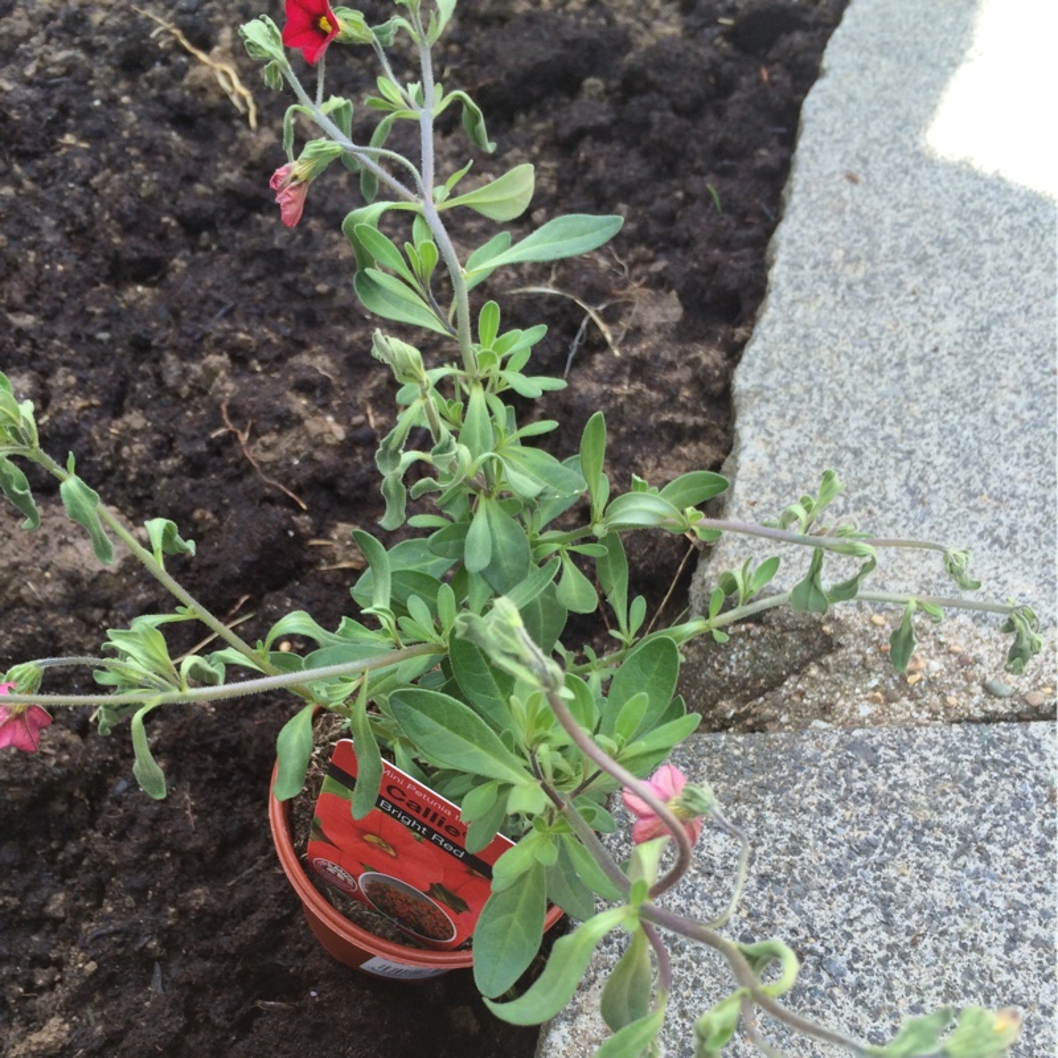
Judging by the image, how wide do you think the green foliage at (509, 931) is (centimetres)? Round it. Looks like 2 cm.
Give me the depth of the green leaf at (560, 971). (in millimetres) Depth: 438 mm.
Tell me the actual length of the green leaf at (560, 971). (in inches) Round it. I make the green leaf at (560, 971) about 2 in.
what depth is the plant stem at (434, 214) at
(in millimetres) Roughly 523 mm.
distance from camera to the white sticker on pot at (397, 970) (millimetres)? Approximately 600 mm.
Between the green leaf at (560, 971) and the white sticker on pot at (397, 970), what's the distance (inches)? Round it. Estimated: 7 in.
